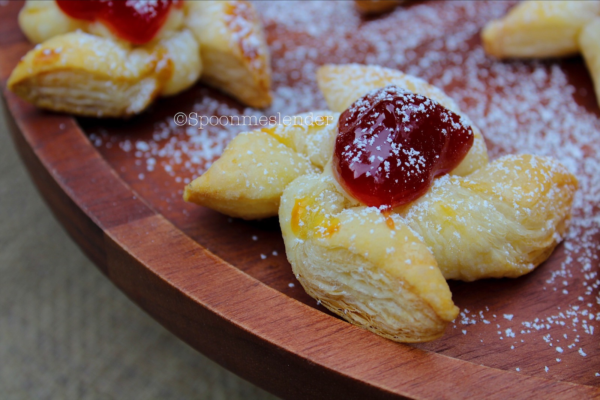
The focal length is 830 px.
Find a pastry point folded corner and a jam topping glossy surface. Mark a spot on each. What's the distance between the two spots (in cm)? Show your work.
Pastry point folded corner: at (363, 263), depth ≈ 17.3 cm
Jam topping glossy surface: at (396, 146), depth ≈ 18.1 cm
Gap in the image plane ≈ 2.6 cm
Depth gap = 18.1 − 17.3 = 0.8 cm
Distance = √(gap in the image plane² + depth gap²) = √(2.6² + 0.8²) = 2.7 cm
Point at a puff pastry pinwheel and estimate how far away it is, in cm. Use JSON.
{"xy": [390, 199], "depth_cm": 18.0}
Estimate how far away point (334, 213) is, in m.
0.182
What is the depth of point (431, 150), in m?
0.186
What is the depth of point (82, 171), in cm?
20.7
